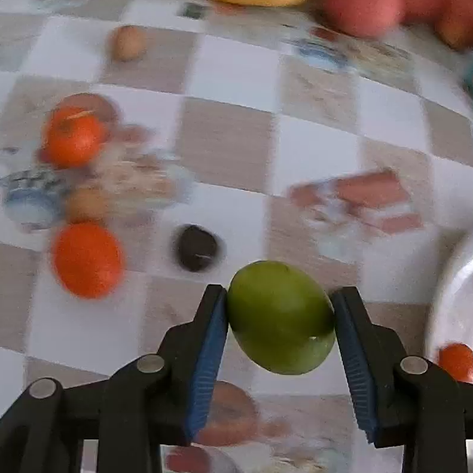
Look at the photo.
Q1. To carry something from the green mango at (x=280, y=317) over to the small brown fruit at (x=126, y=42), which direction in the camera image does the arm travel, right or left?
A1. left

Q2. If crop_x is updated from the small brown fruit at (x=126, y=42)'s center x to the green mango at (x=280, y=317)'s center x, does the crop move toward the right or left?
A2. right

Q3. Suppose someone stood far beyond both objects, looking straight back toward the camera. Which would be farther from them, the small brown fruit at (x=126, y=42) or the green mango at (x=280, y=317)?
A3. the green mango

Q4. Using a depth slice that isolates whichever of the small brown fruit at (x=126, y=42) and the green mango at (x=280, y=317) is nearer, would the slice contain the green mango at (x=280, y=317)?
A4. yes

